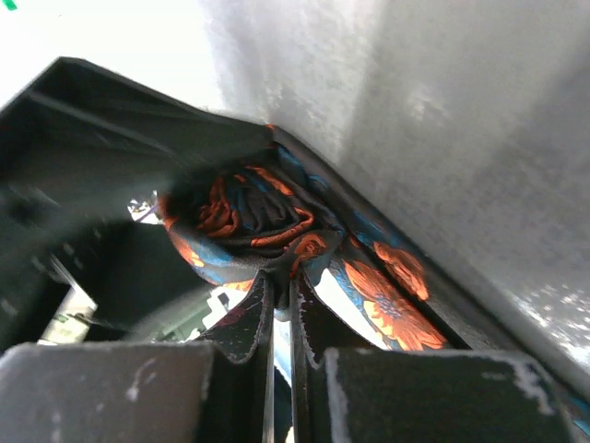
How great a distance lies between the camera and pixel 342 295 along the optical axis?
184mm

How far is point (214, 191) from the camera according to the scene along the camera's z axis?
152 mm

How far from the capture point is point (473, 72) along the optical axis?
62 mm

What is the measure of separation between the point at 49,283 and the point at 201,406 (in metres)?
0.159

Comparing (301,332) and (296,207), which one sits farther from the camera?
(296,207)

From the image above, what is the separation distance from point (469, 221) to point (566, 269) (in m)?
0.021

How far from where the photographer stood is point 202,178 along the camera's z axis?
5.92 inches

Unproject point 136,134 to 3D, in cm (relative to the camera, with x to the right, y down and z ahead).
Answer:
(-5.3, -3.0, 12.0)

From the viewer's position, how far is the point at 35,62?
639 millimetres

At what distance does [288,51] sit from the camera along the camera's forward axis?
0.105 metres

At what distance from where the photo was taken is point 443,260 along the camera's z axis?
0.321 ft

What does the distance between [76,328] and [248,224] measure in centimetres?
9.5

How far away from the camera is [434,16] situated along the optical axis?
0.062 metres

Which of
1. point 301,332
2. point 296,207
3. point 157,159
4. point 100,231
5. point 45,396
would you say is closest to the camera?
point 45,396

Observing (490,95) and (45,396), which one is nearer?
(45,396)

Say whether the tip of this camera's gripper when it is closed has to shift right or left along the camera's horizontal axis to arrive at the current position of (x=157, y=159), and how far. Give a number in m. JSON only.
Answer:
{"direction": "left", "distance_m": 0.042}

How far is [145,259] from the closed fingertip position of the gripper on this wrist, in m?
0.079

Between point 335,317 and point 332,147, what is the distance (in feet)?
0.171

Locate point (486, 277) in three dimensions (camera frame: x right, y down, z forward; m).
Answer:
(0.047, 0.013, 0.088)

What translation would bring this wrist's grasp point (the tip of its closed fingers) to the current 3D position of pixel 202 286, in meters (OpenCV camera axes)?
(-0.040, 0.009, 0.022)

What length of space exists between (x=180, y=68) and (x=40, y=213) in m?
0.128

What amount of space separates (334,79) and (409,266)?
2.26 inches

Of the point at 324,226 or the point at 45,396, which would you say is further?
the point at 324,226

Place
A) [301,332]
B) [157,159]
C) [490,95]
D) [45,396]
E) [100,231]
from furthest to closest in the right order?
[100,231] > [157,159] > [301,332] > [490,95] > [45,396]

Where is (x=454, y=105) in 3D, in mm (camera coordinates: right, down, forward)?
(30, -23, 69)

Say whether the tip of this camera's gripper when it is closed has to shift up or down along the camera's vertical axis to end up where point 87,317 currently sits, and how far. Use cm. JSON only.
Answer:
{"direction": "down", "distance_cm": 2.2}

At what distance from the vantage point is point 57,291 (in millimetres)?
161
